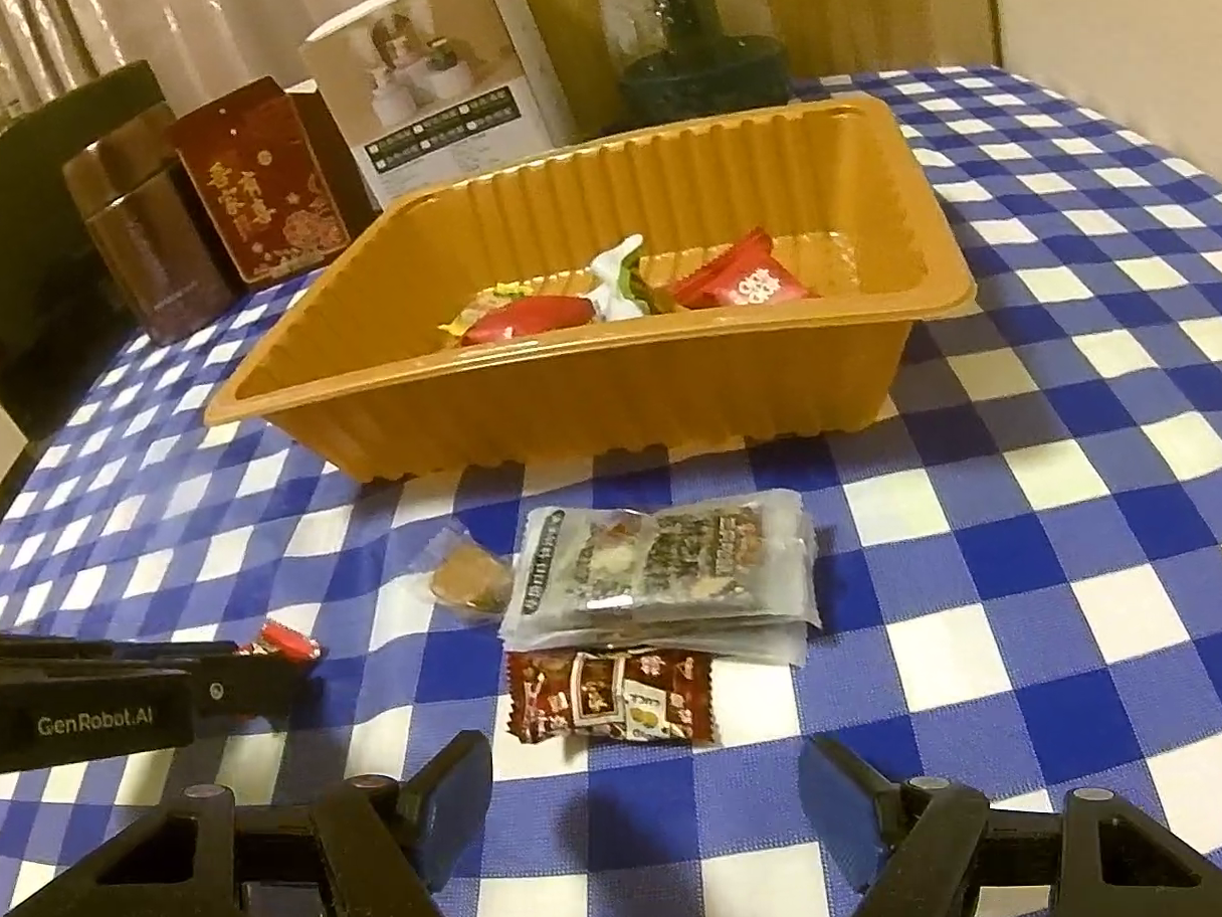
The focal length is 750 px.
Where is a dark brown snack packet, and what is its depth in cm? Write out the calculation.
Location: (643, 695)
Endpoints: (511, 695), (711, 694)
Span in the image = √((711 - 511)² + (695 - 694)²) = 200 px
Physical span ≈ 5.3 cm
Distance from the camera = focal length × physical span / span in the image = 750 × 5.3 / 200 = 19.9 cm
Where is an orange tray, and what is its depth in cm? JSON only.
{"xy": [353, 377], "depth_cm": 23.2}
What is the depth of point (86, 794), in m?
0.227
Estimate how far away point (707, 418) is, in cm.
24.9
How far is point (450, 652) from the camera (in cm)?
22.9
